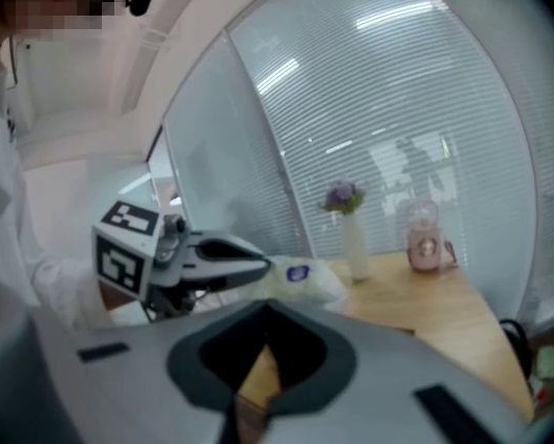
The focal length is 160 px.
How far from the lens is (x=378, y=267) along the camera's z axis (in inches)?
19.23

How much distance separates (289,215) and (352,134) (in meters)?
0.449

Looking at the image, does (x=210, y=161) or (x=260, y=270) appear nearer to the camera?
(x=260, y=270)

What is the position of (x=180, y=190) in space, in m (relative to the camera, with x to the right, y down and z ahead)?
(-0.897, -0.298, 1.292)

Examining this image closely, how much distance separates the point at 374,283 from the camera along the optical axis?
40.6 cm

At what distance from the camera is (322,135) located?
60.3cm

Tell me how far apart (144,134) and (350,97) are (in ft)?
7.860

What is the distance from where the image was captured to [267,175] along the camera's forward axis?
775mm

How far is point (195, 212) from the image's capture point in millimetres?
1219

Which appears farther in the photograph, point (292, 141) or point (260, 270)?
point (292, 141)

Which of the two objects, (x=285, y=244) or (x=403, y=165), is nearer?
(x=403, y=165)

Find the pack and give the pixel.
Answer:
(310,278)

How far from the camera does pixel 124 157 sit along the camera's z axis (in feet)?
4.964

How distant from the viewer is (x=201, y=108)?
91.3cm

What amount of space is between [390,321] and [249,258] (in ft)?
1.057

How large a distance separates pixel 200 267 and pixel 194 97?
137.6 cm

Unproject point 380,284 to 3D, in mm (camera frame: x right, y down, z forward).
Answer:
(301, 176, 392)

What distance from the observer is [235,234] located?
1.010 m
